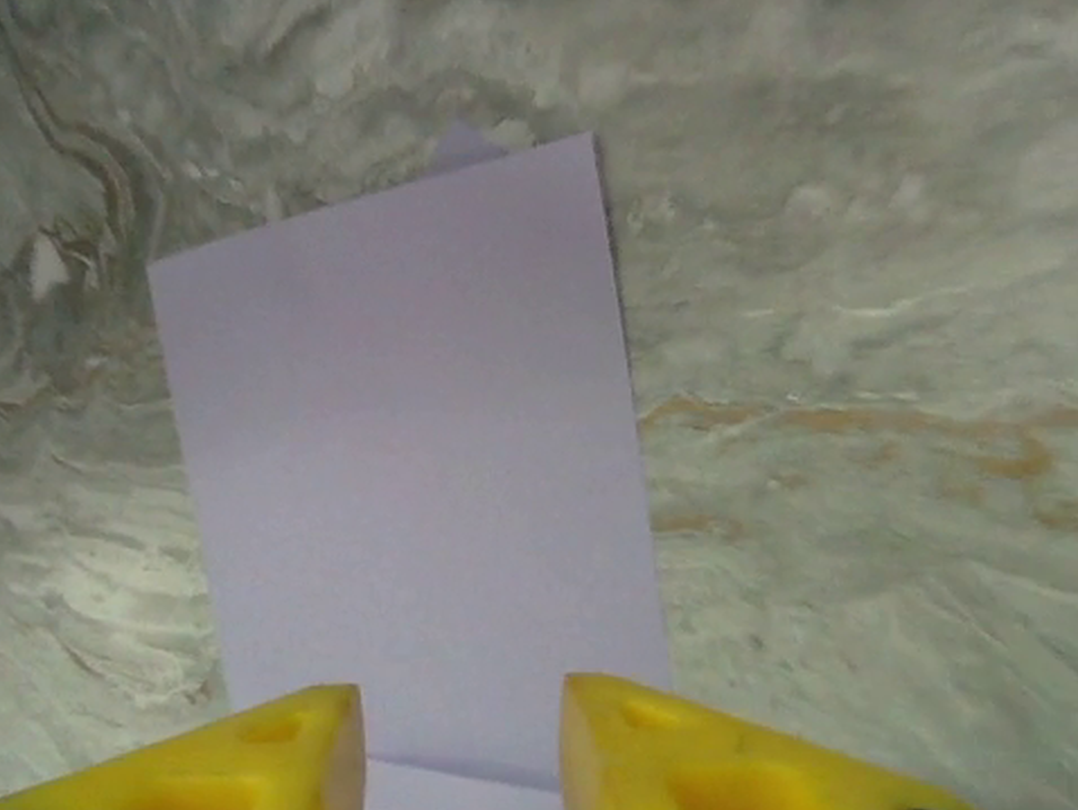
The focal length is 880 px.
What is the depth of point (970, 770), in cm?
10.4
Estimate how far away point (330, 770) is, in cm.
7.4
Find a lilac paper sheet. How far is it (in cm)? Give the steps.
Pixel: (398, 364)
Edges: (368, 197), (478, 775)
Size in pixels = √((478 - 368)² + (775 - 197)²) = 588 px
True size ≈ 10.6 cm
Distance = focal length · true size / size in pixels = 880 · 10.6 / 588 = 15.9 cm
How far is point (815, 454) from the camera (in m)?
0.114
